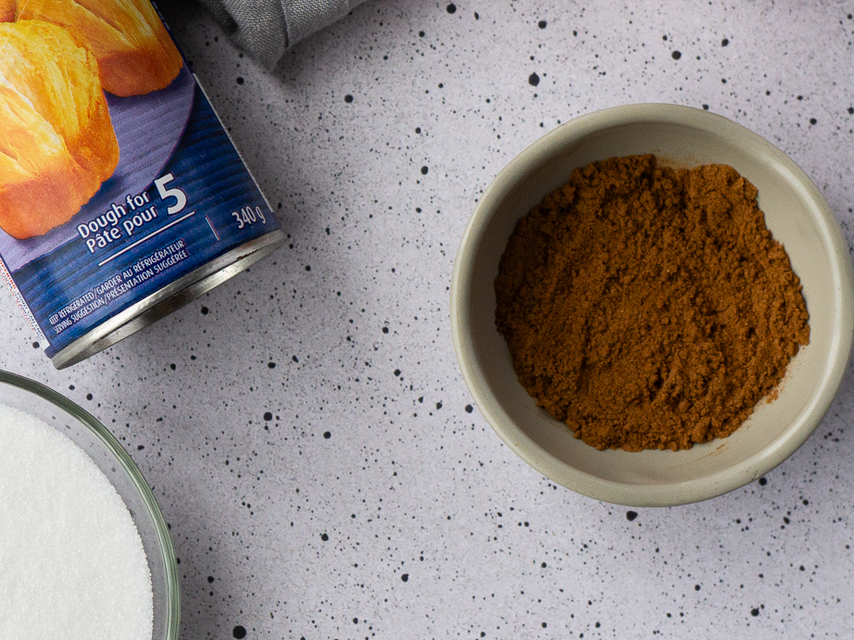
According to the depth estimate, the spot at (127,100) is 13 inches from the camera.
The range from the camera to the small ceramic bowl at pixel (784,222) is 14 inches.
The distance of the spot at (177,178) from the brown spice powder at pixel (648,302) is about 5 inches.
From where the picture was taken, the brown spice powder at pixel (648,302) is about 14 inches away.
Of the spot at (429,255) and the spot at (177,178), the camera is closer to the spot at (177,178).
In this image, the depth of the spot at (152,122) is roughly 13 inches.
